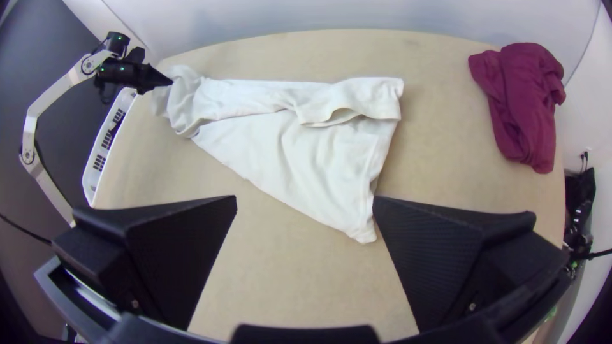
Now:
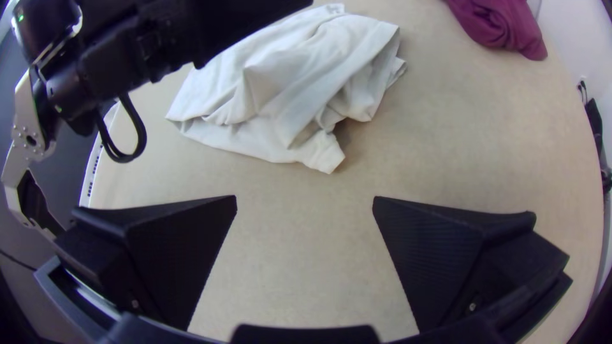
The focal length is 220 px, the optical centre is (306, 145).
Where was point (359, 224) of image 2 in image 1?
[375, 280]
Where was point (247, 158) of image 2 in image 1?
[294, 211]
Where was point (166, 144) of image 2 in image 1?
[203, 163]
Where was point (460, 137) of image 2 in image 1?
hidden
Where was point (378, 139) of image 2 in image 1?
hidden
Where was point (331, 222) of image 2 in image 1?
[356, 275]
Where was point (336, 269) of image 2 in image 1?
[353, 306]
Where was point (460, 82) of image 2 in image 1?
[474, 188]
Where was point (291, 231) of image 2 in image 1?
[325, 277]
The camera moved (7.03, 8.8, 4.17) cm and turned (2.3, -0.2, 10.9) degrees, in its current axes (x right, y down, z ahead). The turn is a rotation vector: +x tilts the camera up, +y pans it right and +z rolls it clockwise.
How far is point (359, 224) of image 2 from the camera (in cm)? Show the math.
In image 1: (375, 280)
Lens distortion: too large to triangulate
Estimated depth ≈ 17.1 cm
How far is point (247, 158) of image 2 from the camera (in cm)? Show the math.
In image 1: (294, 211)
Lens distortion: small
With the camera's turn undone = (294, 211) rotated by (-2.3, 0.2, -10.9) degrees = (308, 222)
Disparity in y = 222 - 158 = 64 px
Pixels from centre = 222 - 145 = 77 px
Depth = (focal length × move down - pixels from centre × move ahead) / disparity = (220 × 8.8 - 77 × 4.17) / 64 = (1936 - 321.09) / 64 = 1614.91 / 64 = 25.2 cm
